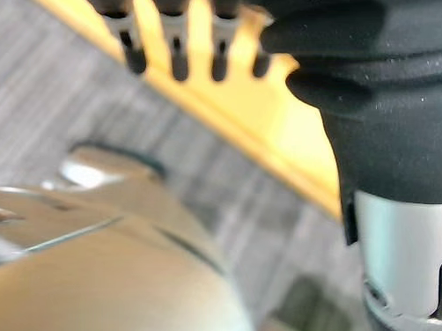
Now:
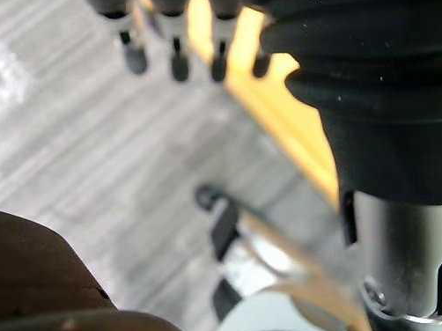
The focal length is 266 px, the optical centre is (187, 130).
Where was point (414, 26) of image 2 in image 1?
on the gripper
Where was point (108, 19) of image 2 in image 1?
on the gripper
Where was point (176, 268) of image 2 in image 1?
hidden
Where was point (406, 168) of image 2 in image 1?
on the gripper
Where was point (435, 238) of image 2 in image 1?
on the gripper
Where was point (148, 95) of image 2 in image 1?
out of view
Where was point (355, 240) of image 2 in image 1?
on the gripper
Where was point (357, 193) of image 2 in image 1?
on the gripper
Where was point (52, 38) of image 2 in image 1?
out of view
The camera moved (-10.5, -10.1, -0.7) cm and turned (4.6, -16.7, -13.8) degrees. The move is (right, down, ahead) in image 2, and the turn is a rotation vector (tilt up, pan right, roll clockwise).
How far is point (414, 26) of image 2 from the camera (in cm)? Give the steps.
Match in image 1: it moves with the camera, so can't triangulate
Depth ≈ 4.5 cm
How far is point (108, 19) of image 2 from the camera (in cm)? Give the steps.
Match in image 1: it moves with the camera, so can't triangulate
Depth ≈ 12.2 cm
